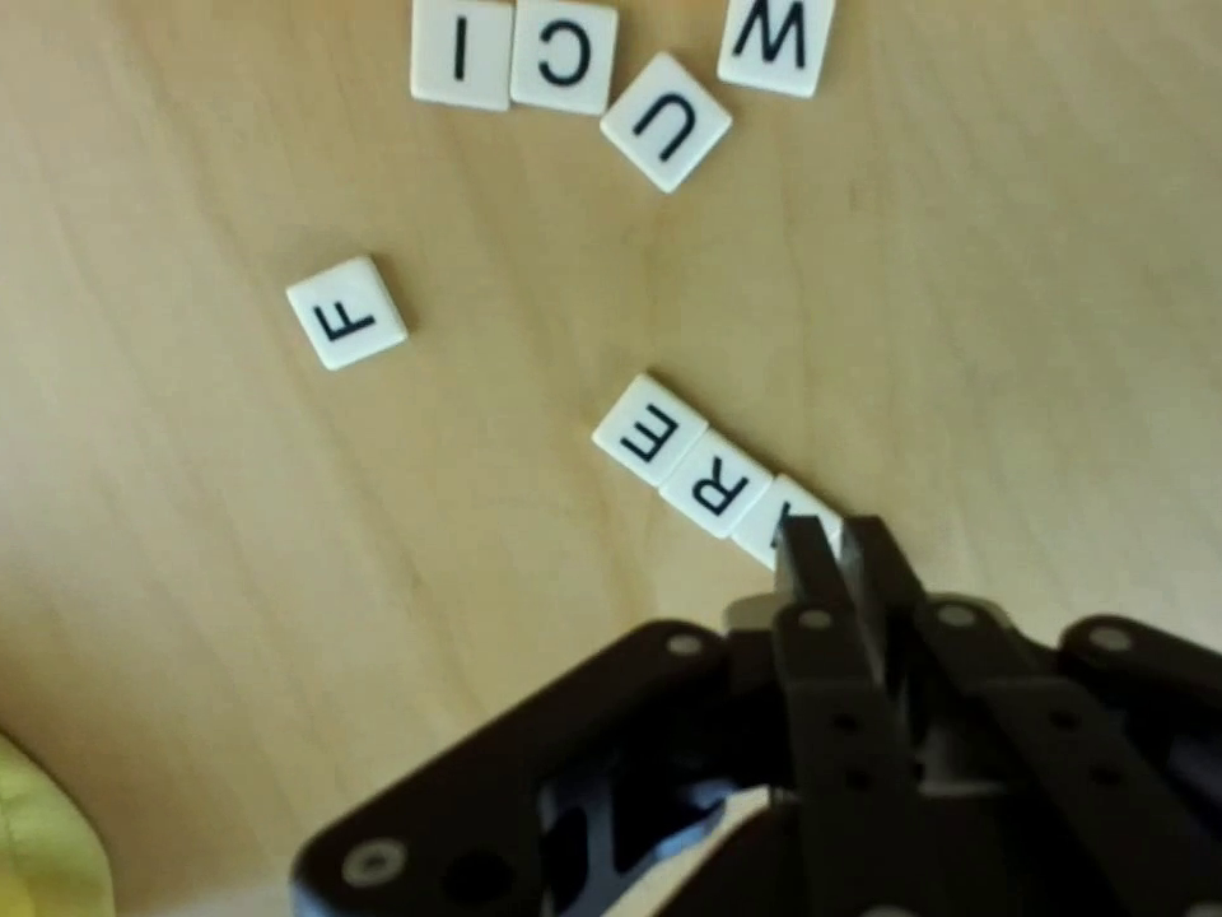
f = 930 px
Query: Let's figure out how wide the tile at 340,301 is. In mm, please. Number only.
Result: 19
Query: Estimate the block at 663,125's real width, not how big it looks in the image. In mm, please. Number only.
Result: 19
